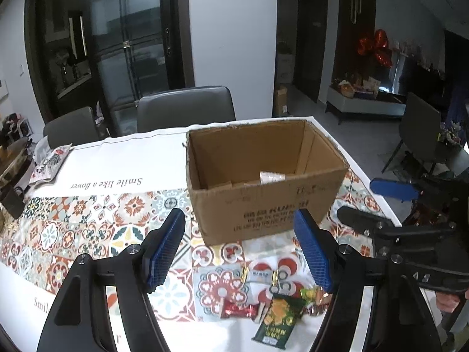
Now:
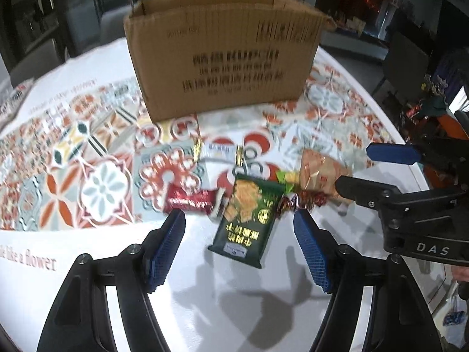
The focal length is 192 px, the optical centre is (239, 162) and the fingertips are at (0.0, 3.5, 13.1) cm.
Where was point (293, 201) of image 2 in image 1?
[310, 309]
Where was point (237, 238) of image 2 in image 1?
[271, 334]
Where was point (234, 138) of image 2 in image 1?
[271, 263]
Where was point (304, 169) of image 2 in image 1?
[320, 292]
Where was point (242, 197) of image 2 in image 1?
[276, 310]
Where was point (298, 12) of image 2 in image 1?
[328, 173]
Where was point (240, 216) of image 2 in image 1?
[274, 321]
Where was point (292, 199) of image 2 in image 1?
[309, 308]
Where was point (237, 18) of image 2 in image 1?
[280, 188]
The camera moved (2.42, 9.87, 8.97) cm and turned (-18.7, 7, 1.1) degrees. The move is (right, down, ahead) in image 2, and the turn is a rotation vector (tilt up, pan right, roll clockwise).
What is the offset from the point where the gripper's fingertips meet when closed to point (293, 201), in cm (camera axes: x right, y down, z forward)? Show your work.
Match in image 1: (310, 309)
Lens distortion: too large to triangulate
Depth by eye ≈ 19.0 cm
Right of the camera ≈ 5.6 cm
Down from the camera ≈ 4.1 cm
Offset = (right, down, depth) - fingertips = (5.6, 4.1, 19.0) - (0.0, 3.5, 13.1) = (5.6, 0.6, 5.9) cm
Would closing now pinch that exact spot? no
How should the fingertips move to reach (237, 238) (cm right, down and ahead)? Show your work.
Match in image 1: (271, 334)
Lens distortion: too large to triangulate
Depth by eye ≈ 16.5 cm
Right of the camera ≈ -0.2 cm
Down from the camera ≈ 7.0 cm
Offset = (right, down, depth) - fingertips = (-0.2, 7.0, 16.5) - (0.0, 3.5, 13.1) = (-0.2, 3.5, 3.4) cm
Would closing now pinch that exact spot? no
